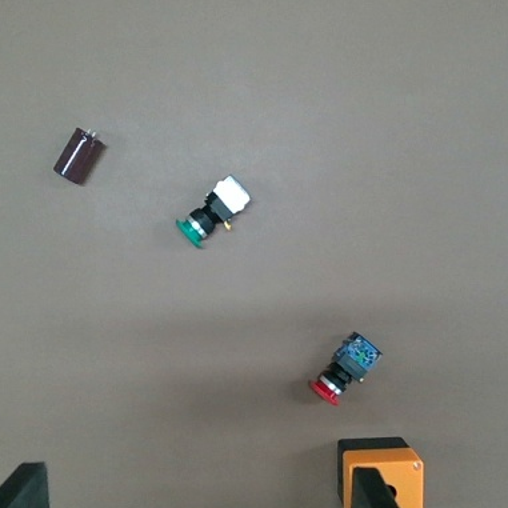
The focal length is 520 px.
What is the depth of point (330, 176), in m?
0.56
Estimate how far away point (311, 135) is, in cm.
54.9
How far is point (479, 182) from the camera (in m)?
0.56
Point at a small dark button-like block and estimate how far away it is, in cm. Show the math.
Pixel: (82, 151)
Edges: (67, 177), (93, 132)
Apparent size = sqrt((93 - 67)^2 + (177 - 132)^2) = 52 px
Actual size ≈ 5.3 cm
Distance = focal length * actual size / apparent size = 520 * 5.3 / 52 = 53.0 cm
